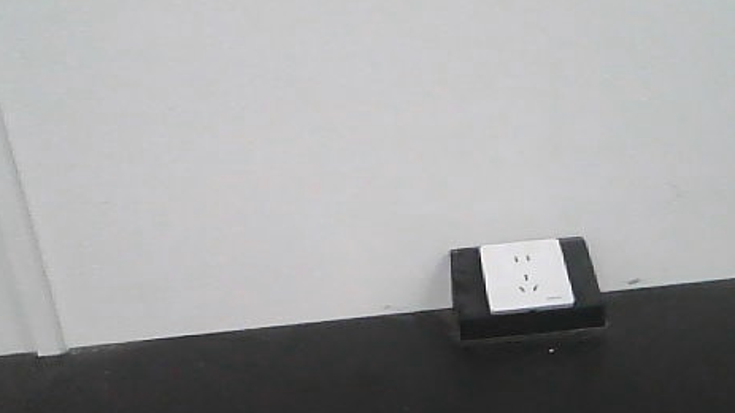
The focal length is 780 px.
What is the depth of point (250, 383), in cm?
73.1
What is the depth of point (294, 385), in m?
0.72
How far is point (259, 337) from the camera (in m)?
0.83
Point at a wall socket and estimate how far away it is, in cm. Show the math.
Position in the image: (527, 277)
Edge pixels: (484, 281), (568, 271)
Size in the image = √((568 - 484)² + (281 - 271)²) = 85 px
Actual size ≈ 8.7 cm
Depth = focal length × actual size / size in the image = 780 × 8.7 / 85 = 79.8 cm
